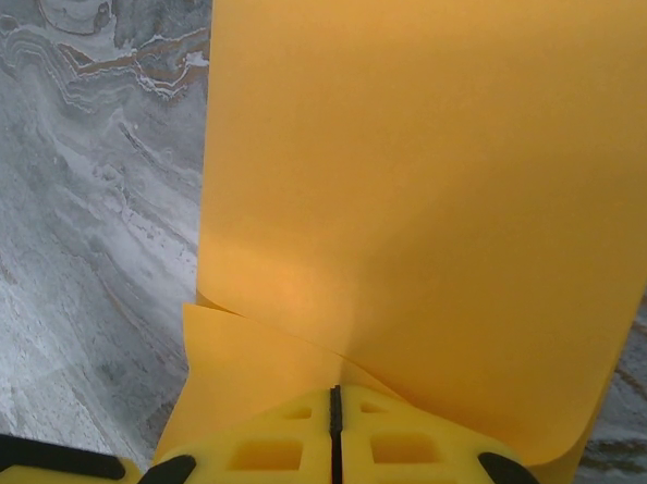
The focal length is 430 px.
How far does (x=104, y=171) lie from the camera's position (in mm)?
140

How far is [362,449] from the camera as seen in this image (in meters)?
0.064

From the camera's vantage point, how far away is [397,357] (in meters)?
0.085

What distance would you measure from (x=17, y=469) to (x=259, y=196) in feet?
0.280

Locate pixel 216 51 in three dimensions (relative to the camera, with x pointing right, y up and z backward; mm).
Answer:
(-26, 46, -103)

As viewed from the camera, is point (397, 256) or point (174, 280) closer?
point (397, 256)

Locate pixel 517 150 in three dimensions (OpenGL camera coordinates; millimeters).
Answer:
(31, 15, -67)

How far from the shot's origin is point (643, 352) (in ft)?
0.202

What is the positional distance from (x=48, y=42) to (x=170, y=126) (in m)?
0.072

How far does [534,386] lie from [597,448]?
0.51 inches

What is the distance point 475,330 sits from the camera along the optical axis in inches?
2.97

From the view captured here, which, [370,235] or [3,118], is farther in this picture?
[3,118]

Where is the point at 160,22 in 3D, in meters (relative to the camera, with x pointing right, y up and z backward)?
(-0.043, 0.059, -0.114)

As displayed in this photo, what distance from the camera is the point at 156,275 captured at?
13.1cm

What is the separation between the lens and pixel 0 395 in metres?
0.228

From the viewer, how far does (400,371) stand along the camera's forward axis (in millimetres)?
85

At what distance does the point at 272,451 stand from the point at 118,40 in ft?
0.397

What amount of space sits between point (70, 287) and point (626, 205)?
6.99 inches

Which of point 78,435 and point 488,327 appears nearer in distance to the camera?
point 488,327

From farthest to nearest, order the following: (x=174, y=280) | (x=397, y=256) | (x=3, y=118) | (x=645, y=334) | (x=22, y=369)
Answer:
(x=22, y=369), (x=3, y=118), (x=174, y=280), (x=397, y=256), (x=645, y=334)

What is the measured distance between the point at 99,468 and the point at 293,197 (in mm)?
87

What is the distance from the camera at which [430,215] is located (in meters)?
0.077

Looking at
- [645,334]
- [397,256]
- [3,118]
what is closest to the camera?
[645,334]
